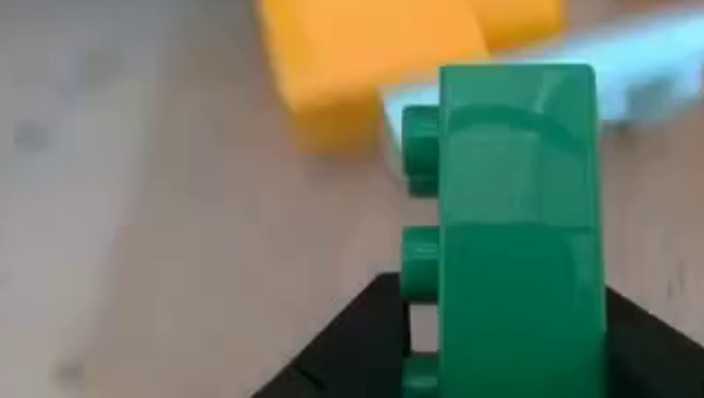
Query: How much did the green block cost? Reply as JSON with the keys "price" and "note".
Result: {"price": null, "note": "The photo doesn't show what it cost, so I can't tell."}
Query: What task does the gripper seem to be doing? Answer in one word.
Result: Grasping
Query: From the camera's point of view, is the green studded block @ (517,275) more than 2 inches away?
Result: yes
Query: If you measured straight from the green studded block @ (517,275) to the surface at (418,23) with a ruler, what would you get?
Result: 2.6 inches
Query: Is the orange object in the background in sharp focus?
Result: No, it's blurry.
